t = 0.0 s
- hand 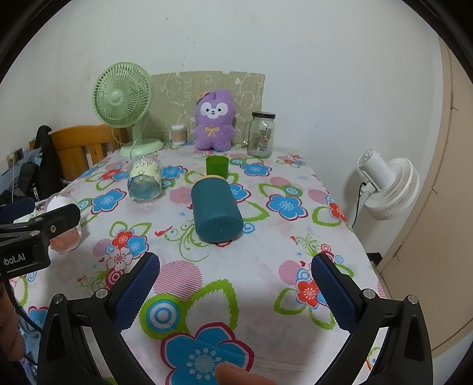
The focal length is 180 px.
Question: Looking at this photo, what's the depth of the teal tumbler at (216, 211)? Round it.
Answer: 23 centimetres

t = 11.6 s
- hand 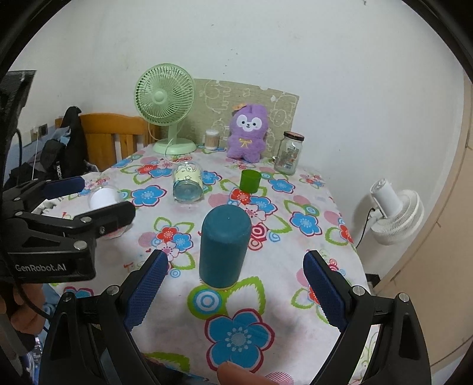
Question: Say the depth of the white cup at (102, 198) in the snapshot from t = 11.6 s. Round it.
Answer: 25 centimetres

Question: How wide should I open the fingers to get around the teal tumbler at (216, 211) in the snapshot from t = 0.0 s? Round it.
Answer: 6 centimetres

